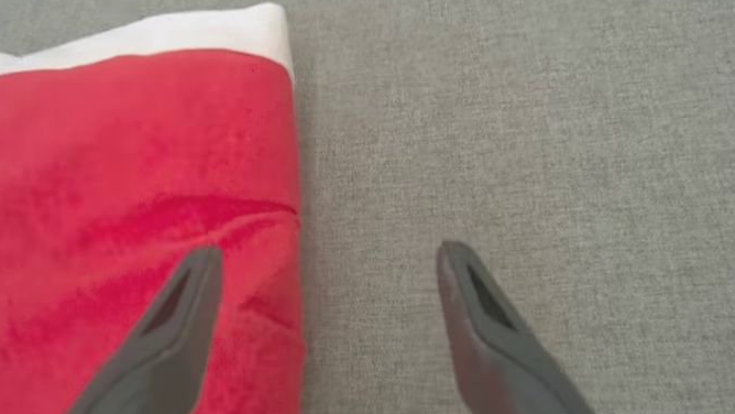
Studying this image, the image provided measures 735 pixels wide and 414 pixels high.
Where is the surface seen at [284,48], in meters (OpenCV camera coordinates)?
(-0.028, -0.054, 0.184)

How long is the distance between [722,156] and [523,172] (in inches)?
2.47

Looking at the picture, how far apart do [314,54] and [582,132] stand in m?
0.108

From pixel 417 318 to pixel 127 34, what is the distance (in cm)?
13.6

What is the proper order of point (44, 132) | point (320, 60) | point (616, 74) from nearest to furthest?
point (44, 132)
point (616, 74)
point (320, 60)

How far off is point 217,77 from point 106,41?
47mm

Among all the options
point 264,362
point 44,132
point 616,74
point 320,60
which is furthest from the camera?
point 320,60

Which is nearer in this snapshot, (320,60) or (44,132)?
(44,132)

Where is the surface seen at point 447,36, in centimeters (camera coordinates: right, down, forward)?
(3.1, -6.6, 21.3)

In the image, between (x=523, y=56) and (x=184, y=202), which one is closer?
(x=184, y=202)

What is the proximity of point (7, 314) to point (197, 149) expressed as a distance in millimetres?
76

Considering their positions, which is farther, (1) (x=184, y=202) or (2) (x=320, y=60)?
(2) (x=320, y=60)

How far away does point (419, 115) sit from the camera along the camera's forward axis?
0.201 metres

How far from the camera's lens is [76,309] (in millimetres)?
153

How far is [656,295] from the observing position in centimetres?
16.3

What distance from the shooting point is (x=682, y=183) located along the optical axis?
0.572ft

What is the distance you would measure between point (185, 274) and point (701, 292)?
0.492ft

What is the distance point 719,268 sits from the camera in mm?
163

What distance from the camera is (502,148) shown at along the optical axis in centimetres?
19.0

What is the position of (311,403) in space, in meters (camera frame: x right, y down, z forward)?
(-0.018, 0.063, 0.168)

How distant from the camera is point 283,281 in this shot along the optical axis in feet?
0.513

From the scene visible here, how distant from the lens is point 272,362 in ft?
0.478

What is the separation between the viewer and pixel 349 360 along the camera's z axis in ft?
0.560
